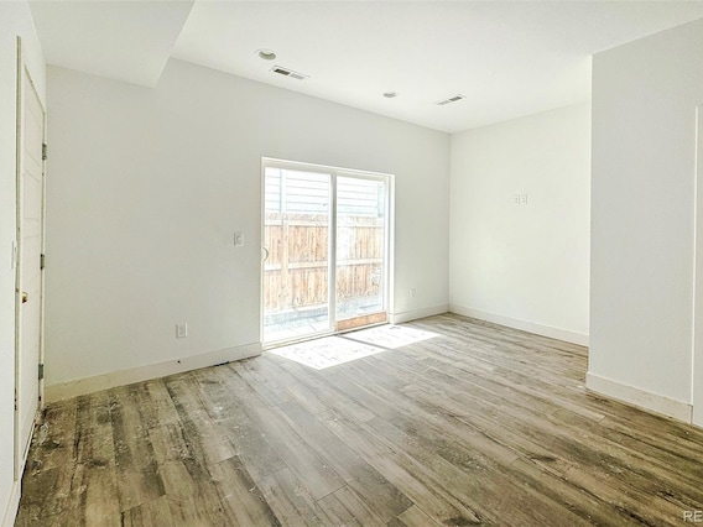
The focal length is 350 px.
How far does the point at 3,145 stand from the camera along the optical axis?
5.20 ft

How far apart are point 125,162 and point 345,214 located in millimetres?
2424

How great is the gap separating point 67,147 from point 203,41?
137cm

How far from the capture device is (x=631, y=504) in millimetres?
1697

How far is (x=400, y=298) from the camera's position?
5167mm

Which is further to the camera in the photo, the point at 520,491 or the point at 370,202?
the point at 370,202

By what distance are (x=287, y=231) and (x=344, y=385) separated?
1.88 meters

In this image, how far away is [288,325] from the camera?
4302 mm

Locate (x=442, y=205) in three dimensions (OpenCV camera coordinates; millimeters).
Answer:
(1470, -924, 5624)

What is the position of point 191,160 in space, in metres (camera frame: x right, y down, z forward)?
(-1.49, -0.97, 3.40)

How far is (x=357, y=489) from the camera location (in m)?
1.86

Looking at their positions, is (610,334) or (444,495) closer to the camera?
(444,495)

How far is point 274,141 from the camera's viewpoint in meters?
3.87

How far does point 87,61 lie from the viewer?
2781 mm

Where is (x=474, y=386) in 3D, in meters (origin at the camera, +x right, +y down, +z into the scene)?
(1.09, 1.08, 3.07)

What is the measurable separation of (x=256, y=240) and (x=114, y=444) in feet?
6.91

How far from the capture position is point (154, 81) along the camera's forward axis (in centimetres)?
310

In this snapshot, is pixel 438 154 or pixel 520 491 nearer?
pixel 520 491

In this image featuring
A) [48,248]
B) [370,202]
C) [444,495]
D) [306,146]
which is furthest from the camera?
[370,202]

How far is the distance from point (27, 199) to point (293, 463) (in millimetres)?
2317

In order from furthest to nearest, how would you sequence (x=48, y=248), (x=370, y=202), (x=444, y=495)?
1. (x=370, y=202)
2. (x=48, y=248)
3. (x=444, y=495)

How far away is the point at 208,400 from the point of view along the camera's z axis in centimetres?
288

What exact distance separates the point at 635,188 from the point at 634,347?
49.3 inches
